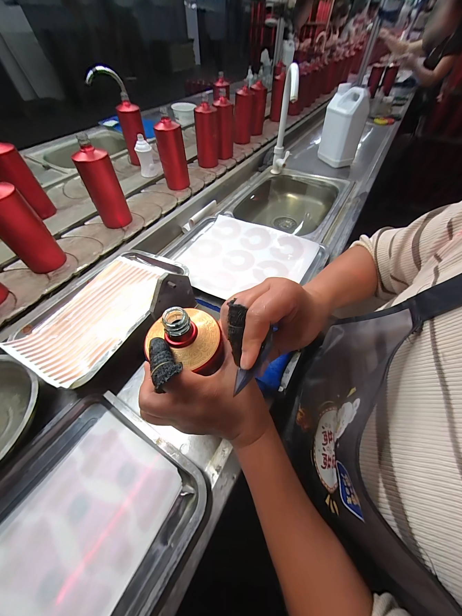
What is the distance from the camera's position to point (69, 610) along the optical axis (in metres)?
0.232

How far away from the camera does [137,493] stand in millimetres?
292

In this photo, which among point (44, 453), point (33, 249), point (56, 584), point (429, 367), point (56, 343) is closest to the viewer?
point (429, 367)

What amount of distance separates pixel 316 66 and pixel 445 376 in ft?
6.448

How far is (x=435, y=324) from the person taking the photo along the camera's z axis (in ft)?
0.634

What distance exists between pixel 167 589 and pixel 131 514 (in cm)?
8.2

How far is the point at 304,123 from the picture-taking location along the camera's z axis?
126.9 centimetres

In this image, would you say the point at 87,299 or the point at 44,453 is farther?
the point at 87,299

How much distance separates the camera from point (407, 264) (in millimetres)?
287

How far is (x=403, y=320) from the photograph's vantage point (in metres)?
0.220

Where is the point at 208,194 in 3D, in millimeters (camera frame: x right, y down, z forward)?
(-77, -381, 746)

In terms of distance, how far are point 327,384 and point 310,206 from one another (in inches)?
29.22

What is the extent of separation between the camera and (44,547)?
26.3 cm

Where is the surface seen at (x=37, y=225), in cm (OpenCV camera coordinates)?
(-42.6, -18.2, 48.9)

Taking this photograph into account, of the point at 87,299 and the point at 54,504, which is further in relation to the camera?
the point at 87,299

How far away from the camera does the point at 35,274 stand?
0.537m

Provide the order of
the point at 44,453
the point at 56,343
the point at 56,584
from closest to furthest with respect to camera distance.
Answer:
the point at 56,584
the point at 44,453
the point at 56,343

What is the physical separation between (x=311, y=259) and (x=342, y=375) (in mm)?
368

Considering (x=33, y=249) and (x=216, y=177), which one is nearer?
(x=33, y=249)

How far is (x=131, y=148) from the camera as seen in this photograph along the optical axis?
89.3cm

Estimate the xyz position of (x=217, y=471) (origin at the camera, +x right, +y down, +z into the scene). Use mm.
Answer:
(-18, 221, 301)

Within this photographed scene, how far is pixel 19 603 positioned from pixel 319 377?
1.356 feet

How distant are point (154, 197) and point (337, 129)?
2.423ft
